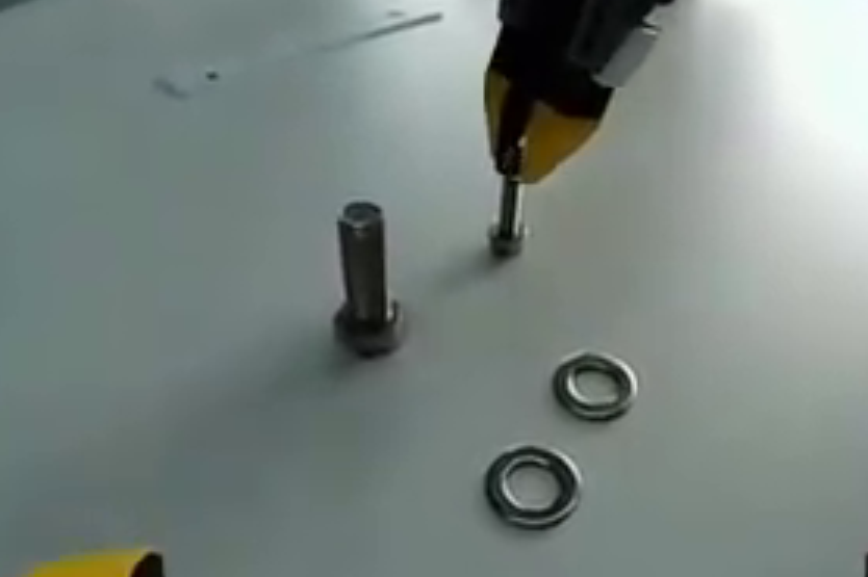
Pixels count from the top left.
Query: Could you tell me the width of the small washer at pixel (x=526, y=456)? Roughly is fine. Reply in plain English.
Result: To grasp the small washer at pixel (x=526, y=456), the gripper must open about 36 mm.
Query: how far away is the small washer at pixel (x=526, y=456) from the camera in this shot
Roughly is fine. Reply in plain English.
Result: From the viewpoint of this photo, the small washer at pixel (x=526, y=456) is 251 mm away.
